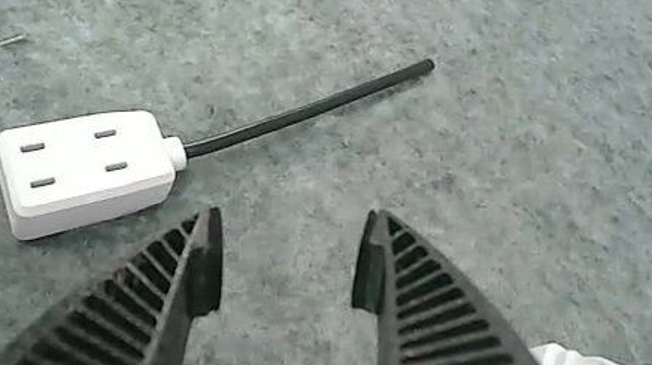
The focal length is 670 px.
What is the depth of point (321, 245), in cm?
23.7
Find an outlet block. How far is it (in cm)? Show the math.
Pixel: (81, 172)
Edge pixels: (2, 188), (181, 144)
Apparent span = sqrt((181 - 2)^2 + (188 - 144)^2) = 184 px
True span ≈ 5.8 cm
Distance from the camera = focal length * true span / apparent span = 670 * 5.8 / 184 = 21.1 cm
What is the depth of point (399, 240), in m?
0.121
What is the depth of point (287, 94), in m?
0.269
